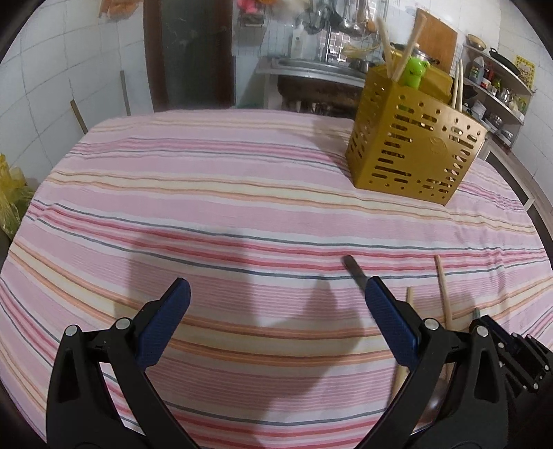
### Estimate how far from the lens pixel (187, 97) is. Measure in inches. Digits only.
50.4

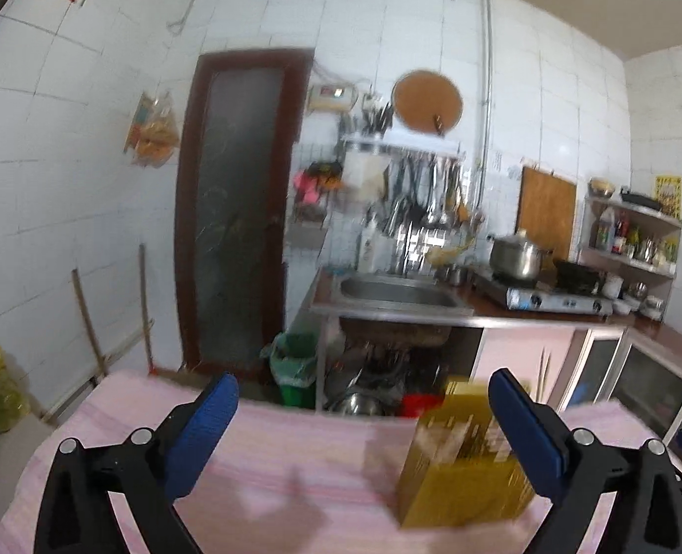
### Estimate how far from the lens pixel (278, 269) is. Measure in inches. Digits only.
60.4

